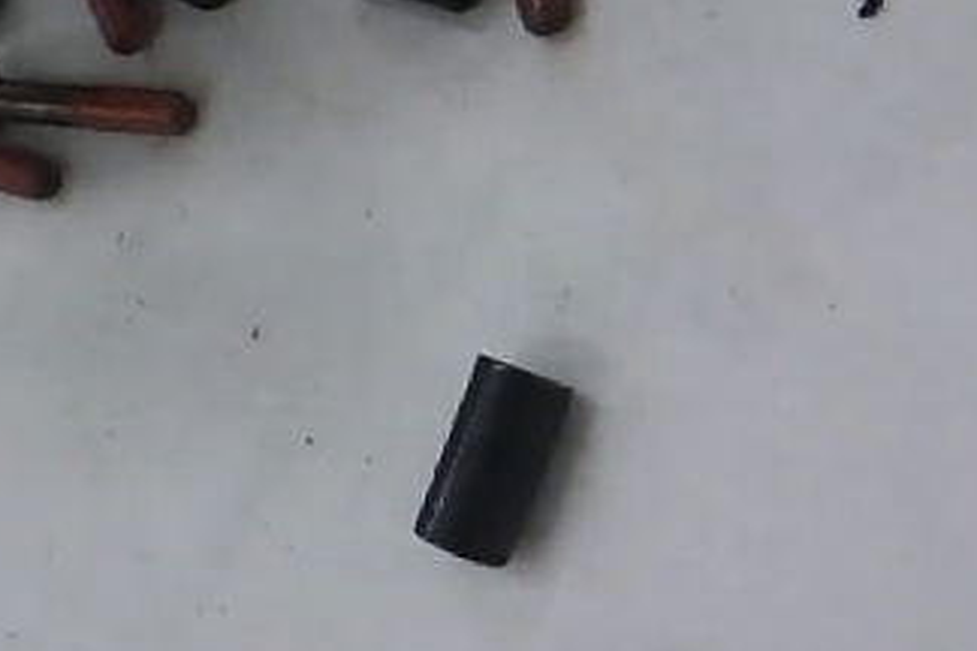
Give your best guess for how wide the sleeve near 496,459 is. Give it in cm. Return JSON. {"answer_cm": 1.9}
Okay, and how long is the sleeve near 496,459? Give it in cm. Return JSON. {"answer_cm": 3.4}
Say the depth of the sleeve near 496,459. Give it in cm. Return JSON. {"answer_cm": 25.4}
